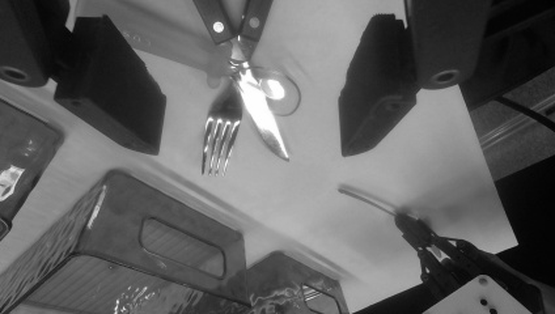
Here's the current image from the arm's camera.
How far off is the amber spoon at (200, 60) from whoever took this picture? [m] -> 0.166m
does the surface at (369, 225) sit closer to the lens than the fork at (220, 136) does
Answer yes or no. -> no
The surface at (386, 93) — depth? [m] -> 0.065m
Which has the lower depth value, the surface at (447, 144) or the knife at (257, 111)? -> the knife at (257, 111)
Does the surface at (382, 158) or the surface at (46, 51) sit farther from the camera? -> the surface at (382, 158)
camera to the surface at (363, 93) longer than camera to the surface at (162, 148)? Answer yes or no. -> no
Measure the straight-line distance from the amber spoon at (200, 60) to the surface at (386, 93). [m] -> 0.130m
